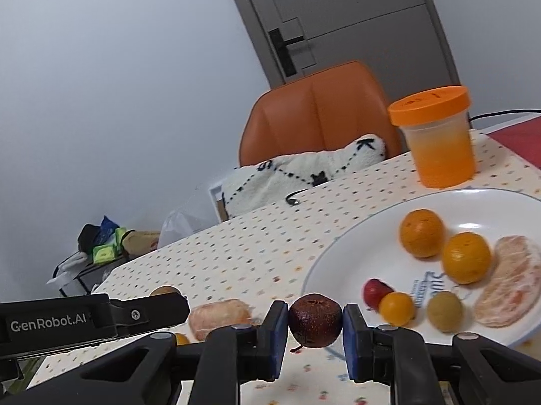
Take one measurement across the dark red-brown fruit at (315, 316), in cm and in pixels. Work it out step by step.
Real size: about 2.0 cm
Edges: (315, 293), (315, 347)
Apparent size = 347 - 293 = 54 px
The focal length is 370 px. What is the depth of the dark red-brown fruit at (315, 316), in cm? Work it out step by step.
Depth = focal length * real size / apparent size = 370 * 2.0 / 54 = 13.7 cm
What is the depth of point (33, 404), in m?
0.048
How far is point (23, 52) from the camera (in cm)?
145.4
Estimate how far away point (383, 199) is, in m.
0.464
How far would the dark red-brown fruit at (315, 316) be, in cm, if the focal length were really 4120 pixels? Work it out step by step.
Depth = focal length * real size / apparent size = 4120 * 2.0 / 54 = 152.6 cm
